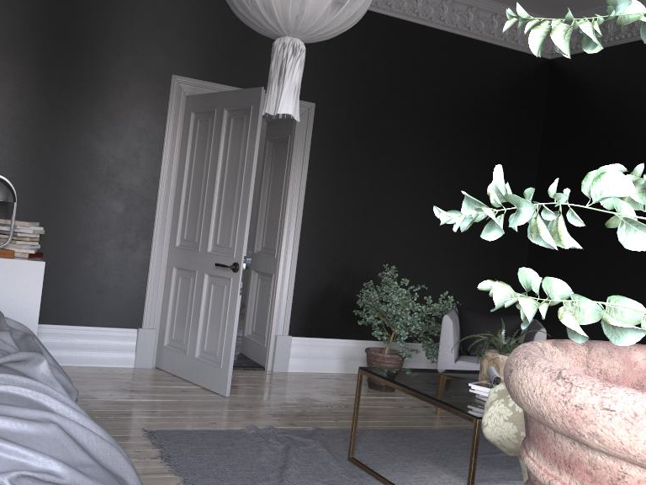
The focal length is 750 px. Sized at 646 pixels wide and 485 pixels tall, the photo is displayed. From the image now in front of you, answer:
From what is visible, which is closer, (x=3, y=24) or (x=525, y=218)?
(x=525, y=218)

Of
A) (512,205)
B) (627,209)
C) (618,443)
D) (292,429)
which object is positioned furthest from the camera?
(512,205)

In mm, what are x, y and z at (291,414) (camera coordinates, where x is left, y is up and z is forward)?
(230, -1244, 5413)

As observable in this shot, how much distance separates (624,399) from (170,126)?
20.4 ft

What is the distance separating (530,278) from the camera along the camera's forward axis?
2.09ft

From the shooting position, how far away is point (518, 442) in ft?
7.22

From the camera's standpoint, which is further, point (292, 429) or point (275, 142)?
point (275, 142)

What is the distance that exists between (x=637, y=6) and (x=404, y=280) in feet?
20.9

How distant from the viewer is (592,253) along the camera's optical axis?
7.52 m

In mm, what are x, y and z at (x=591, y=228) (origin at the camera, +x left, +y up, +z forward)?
(-2676, 140, 7555)

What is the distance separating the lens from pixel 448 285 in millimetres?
7848

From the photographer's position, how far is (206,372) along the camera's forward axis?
587cm

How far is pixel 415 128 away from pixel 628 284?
2.50 m

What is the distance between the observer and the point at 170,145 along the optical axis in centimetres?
635

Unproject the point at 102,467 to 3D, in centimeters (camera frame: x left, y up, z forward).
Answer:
(73, -75, 246)

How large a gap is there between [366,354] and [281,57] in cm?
439

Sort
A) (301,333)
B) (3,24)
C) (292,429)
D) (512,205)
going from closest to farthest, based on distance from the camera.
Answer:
(292,429)
(3,24)
(301,333)
(512,205)

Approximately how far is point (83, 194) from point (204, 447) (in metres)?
2.68

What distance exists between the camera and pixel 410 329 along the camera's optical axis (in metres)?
6.51

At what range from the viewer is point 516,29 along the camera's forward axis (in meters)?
7.99

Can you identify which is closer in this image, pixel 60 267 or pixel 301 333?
pixel 60 267

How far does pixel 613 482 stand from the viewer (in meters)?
0.42

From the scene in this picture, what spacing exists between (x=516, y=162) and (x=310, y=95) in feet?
8.39
